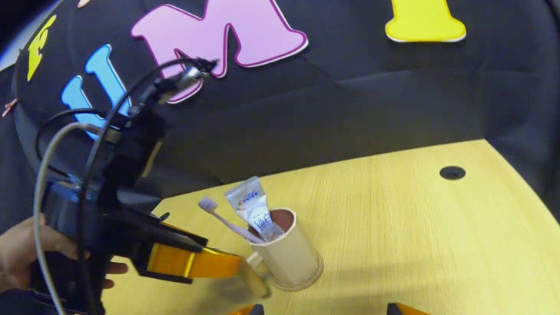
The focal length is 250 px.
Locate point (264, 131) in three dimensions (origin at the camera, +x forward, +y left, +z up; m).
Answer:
(0.599, 0.038, 0.071)

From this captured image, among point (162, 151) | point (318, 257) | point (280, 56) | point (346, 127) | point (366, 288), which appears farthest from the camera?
point (162, 151)

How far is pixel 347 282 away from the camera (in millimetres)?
281

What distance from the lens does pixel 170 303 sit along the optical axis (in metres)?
0.360

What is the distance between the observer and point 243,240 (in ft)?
1.481

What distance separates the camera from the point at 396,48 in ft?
1.369

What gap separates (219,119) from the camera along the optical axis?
593mm

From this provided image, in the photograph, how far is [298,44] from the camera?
459 millimetres

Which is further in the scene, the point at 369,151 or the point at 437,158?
the point at 369,151

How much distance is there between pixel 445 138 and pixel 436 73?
188 millimetres

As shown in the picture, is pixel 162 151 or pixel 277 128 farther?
pixel 162 151

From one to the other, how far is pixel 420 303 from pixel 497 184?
29.9cm

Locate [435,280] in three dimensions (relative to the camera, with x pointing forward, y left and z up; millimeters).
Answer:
(225, -190, -166)

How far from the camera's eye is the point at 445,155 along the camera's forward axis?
18.36 inches

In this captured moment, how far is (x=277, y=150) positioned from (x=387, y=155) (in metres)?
0.272

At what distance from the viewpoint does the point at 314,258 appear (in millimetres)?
315

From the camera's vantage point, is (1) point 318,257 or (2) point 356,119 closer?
(1) point 318,257

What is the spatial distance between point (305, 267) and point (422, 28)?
1.748ft

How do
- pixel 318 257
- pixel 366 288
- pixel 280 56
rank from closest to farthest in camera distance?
pixel 366 288 → pixel 318 257 → pixel 280 56

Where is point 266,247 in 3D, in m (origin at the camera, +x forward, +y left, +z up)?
(0.277, 0.019, -0.120)

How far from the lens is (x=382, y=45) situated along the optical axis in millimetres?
423

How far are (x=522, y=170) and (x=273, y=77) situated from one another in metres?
0.675

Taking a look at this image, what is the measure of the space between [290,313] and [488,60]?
0.663 meters
